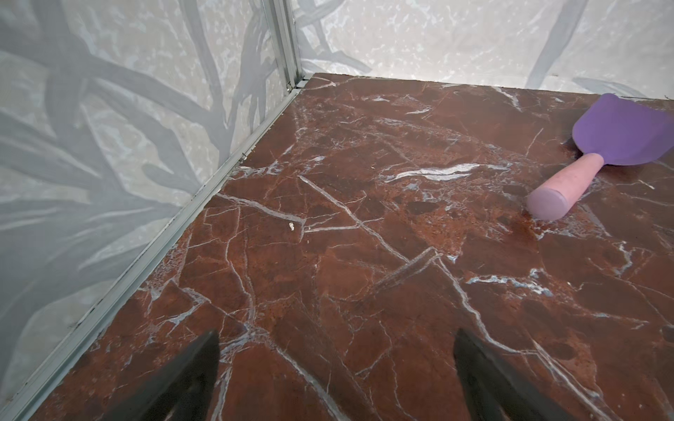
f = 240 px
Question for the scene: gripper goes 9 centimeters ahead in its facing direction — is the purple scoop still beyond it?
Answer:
Yes
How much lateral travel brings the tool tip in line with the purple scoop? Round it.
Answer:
28 centimeters right
